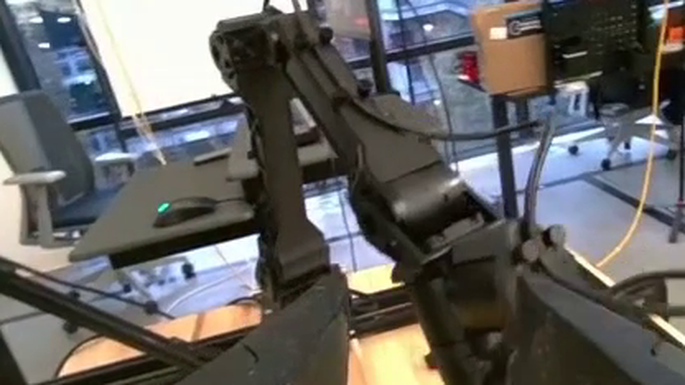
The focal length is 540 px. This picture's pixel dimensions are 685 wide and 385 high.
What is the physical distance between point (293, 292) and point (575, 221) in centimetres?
238.1

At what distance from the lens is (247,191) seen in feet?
3.666

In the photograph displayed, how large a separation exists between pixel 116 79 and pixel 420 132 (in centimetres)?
303.3

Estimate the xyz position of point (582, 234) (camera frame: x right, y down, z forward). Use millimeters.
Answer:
(1182, 206, 2516)

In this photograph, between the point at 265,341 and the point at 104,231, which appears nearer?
the point at 265,341

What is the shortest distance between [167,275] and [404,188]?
113.56 inches

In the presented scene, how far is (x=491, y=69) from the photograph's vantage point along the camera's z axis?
2.282 m

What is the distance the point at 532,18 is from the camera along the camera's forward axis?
219.1cm

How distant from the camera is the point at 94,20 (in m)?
2.969

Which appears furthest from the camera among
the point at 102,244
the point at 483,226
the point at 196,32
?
the point at 196,32

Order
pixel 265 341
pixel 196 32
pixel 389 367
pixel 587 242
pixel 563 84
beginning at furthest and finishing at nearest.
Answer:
pixel 196 32, pixel 587 242, pixel 563 84, pixel 389 367, pixel 265 341

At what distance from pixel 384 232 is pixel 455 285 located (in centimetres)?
6.4

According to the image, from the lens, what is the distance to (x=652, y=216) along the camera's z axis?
2547 mm

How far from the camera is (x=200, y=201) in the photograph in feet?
3.692

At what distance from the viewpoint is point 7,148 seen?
252.6 cm

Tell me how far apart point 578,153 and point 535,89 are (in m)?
1.474

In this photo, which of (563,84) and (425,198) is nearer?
(425,198)

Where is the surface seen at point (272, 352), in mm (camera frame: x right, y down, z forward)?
(-9, 21, 70)

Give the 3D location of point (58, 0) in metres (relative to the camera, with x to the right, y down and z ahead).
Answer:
(-1.669, -1.133, 3.292)

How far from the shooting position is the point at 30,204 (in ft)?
8.315

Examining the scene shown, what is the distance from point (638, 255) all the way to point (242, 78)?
2.275 metres

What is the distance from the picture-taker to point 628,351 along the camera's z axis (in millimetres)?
66

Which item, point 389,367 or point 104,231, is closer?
point 389,367
